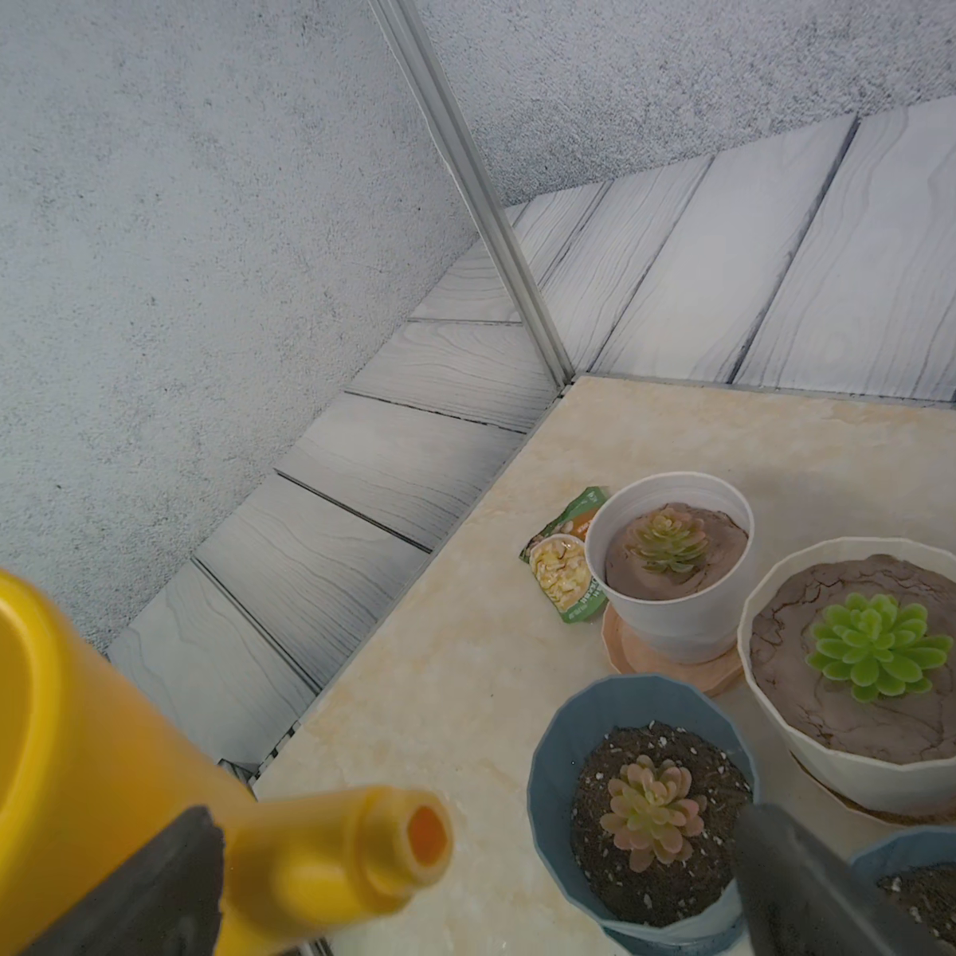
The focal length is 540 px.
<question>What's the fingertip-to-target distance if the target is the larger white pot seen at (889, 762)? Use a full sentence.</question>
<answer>The larger white pot seen at (889, 762) sits 29.3 centimetres from the gripper's fingertips.</answer>
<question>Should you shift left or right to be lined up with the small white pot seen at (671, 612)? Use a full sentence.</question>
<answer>In the photo, the small white pot seen at (671, 612) is found to the right of the gripper.</answer>
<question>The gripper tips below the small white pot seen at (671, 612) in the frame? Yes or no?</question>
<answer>Yes.</answer>
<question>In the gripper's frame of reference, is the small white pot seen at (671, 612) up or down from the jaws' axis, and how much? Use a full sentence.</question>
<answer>The up/down move of the end effector in its own frame that lines it up with the small white pot seen at (671, 612) is 15.6 centimetres down.</answer>
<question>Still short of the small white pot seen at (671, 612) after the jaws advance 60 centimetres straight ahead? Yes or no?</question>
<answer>No.</answer>
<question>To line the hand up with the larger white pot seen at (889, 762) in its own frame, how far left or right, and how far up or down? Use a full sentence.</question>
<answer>To line the gripper up with the larger white pot seen at (889, 762) in its own frame, it should move 21.3 centimetres right and 14.9 centimetres down.</answer>
